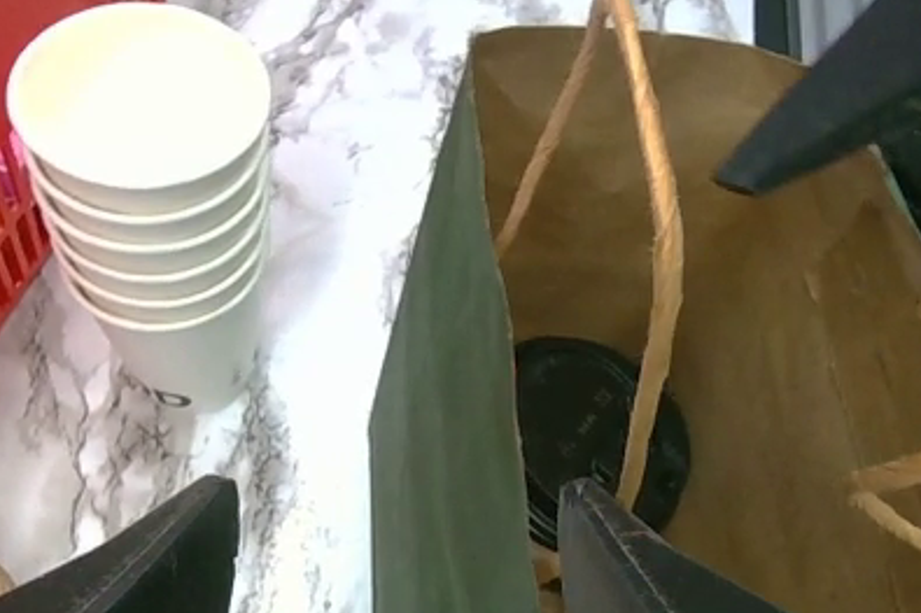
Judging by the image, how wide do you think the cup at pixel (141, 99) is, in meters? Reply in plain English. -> A grasp on the cup at pixel (141, 99) requires a jaw opening of about 0.088 m.
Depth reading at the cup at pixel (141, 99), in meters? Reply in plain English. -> The depth of the cup at pixel (141, 99) is 0.320 m.
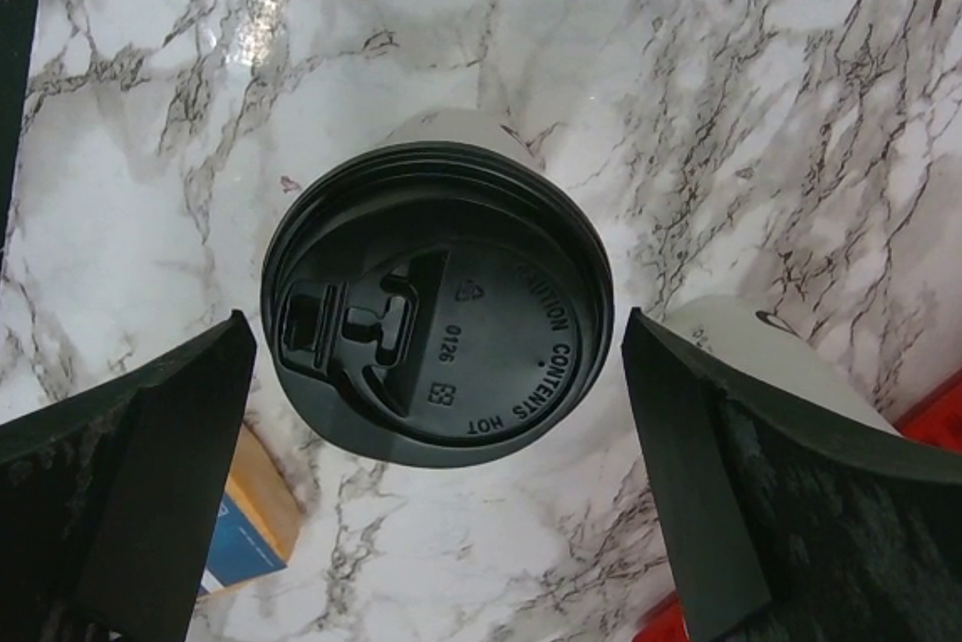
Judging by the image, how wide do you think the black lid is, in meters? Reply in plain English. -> A grasp on the black lid requires a jaw opening of about 0.085 m.
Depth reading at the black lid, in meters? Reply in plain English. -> The depth of the black lid is 0.157 m.
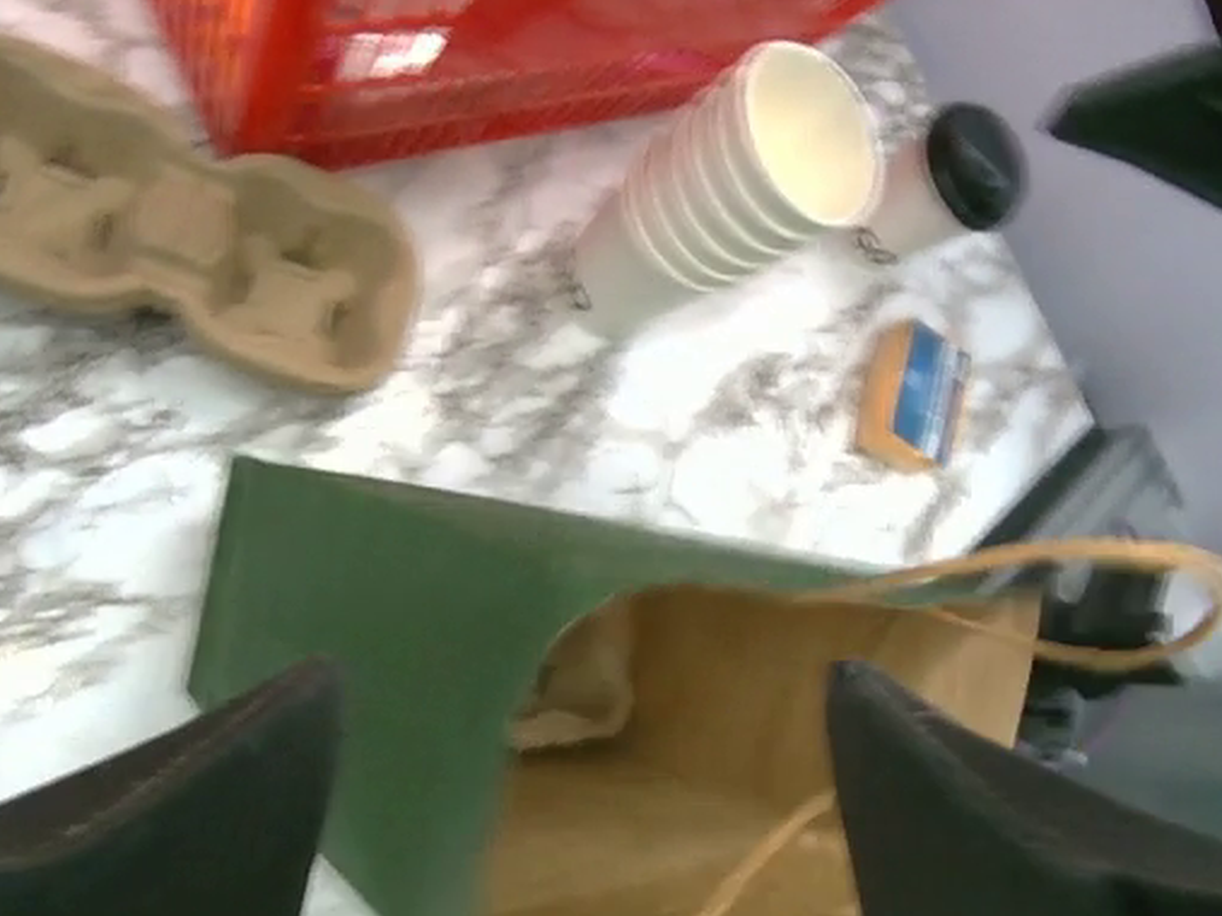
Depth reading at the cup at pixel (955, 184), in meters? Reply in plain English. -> The depth of the cup at pixel (955, 184) is 0.621 m.
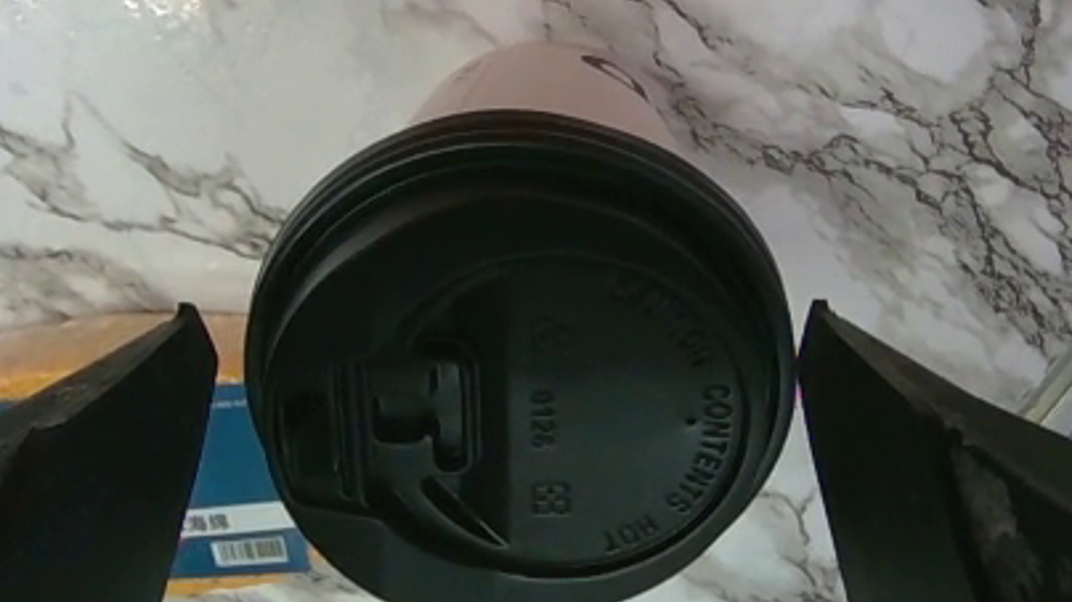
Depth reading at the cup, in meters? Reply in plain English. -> The depth of the cup is 0.139 m.
